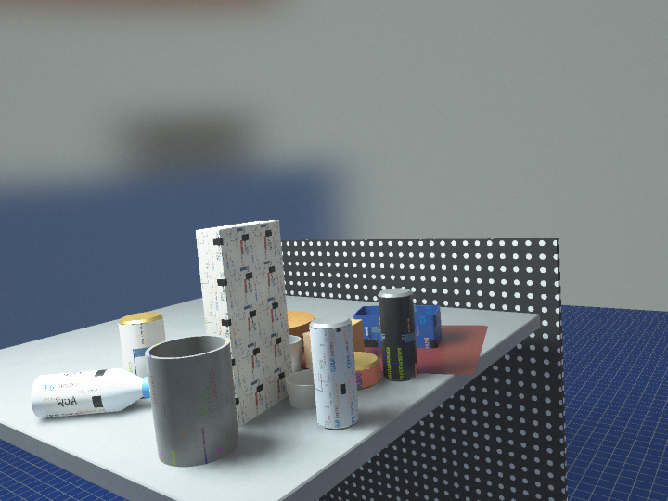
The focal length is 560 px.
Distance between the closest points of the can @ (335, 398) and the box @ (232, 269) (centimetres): 9 cm
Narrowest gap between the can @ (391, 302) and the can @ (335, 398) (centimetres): 13 cm
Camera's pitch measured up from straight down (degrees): 84°
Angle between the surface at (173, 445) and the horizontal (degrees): 89°
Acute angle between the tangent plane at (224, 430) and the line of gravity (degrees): 1°
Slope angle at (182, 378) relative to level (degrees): 90°
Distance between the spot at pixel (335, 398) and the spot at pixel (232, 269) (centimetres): 21 cm
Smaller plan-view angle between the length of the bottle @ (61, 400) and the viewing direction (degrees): 88°
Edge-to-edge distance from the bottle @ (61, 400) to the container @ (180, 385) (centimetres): 11 cm
